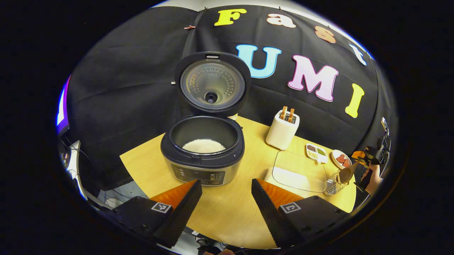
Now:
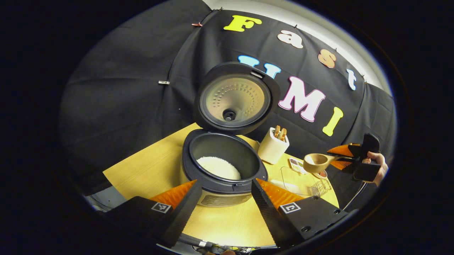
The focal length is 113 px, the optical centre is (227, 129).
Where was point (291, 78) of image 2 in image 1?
[295, 57]
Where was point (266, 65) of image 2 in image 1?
[265, 49]
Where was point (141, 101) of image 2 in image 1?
[158, 101]
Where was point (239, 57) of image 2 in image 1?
[237, 47]
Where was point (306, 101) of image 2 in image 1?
[318, 79]
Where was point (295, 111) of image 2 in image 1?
[309, 90]
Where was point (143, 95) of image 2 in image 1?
[159, 96]
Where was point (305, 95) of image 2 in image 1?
[316, 72]
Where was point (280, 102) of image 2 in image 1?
[289, 83]
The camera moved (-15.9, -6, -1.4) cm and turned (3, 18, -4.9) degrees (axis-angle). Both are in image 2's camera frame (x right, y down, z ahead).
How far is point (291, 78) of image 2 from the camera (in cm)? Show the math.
In image 1: (295, 57)
Lens distortion: too large to triangulate
Depth ≈ 66.4 cm
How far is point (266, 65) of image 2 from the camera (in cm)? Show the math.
In image 1: (265, 49)
Lens distortion: too large to triangulate
Depth ≈ 67.7 cm
